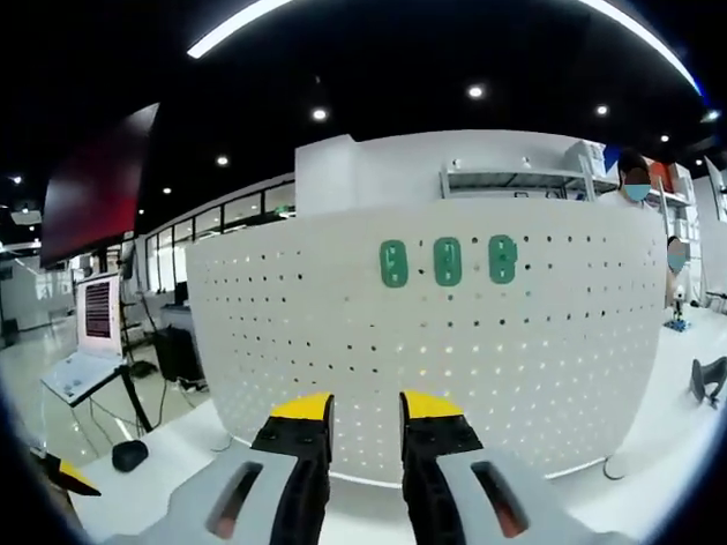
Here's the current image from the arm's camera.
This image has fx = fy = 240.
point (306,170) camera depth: 2.66 metres
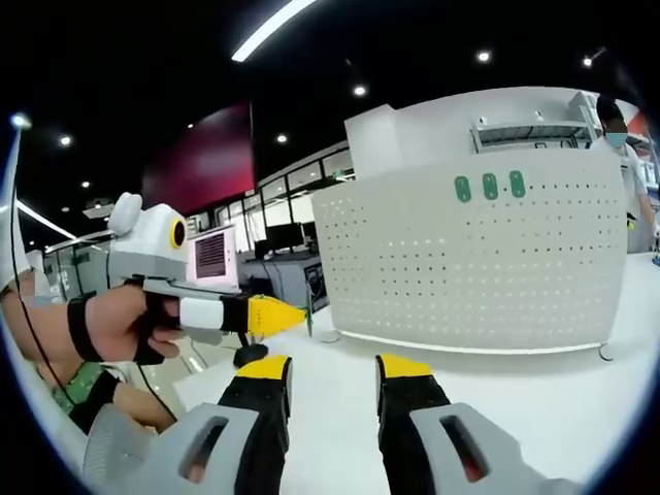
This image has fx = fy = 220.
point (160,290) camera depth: 0.12 metres
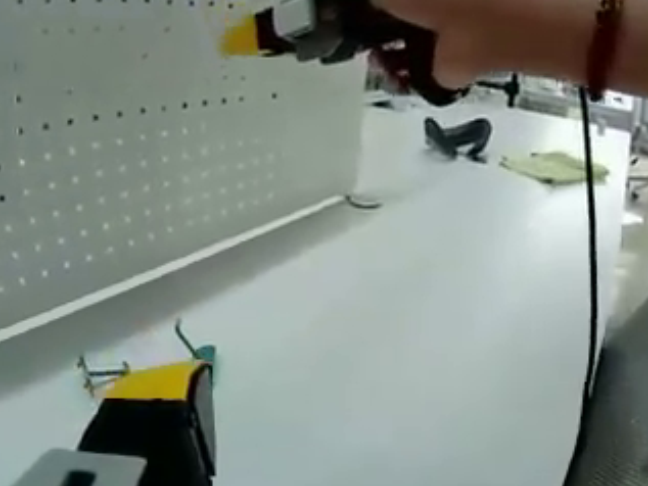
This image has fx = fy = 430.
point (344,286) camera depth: 0.47 metres
